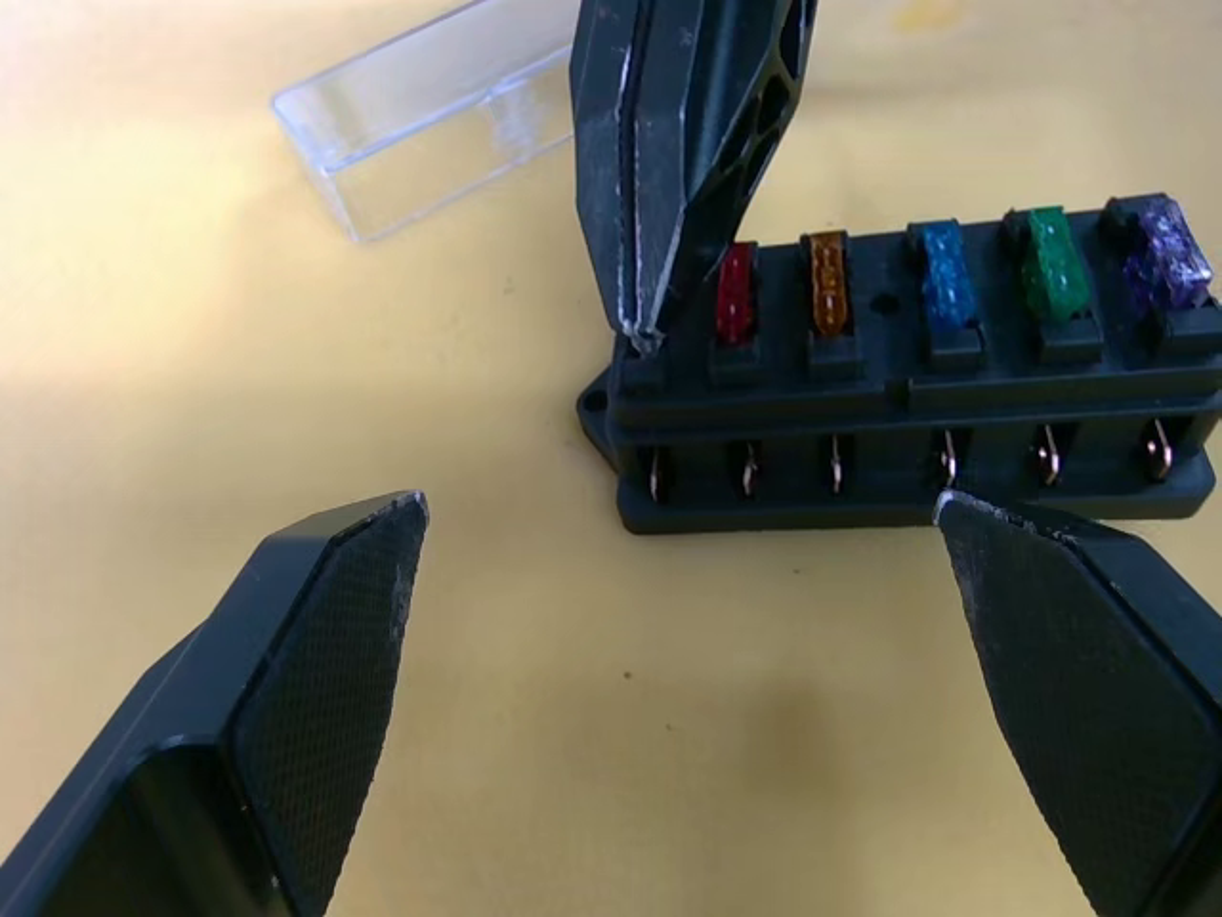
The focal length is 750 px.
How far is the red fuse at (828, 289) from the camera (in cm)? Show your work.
Physical span ≈ 1.6 cm
Endpoints: (825, 233), (832, 334)
Apparent span = √((832 - 825)² + (334 - 233)²) = 101 px
Distance = focal length × physical span / apparent span = 750 × 1.6 / 101 = 11.9 cm
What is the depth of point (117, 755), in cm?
5.5
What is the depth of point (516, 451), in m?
0.148
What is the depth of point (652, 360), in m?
0.116
